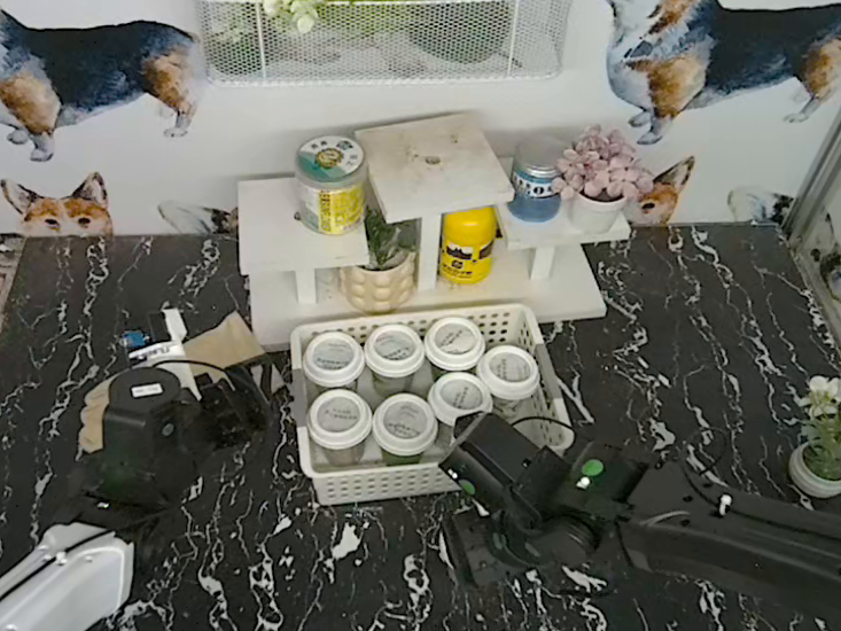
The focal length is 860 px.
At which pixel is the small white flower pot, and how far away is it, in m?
(822, 466), 0.942 m
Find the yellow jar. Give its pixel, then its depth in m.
(468, 234), 1.090 m
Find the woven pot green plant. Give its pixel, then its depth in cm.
(384, 280), 107.8 cm
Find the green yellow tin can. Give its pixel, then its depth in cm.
(332, 169), 96.7 cm
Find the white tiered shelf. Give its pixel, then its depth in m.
(441, 236), 1.089 m
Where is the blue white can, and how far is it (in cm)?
(534, 196), 100.1 cm
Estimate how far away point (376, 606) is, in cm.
89.8
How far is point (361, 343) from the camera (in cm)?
102.3
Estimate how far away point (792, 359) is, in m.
1.100
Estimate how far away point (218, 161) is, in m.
1.175
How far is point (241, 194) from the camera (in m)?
1.058
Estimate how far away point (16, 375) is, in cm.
109.6
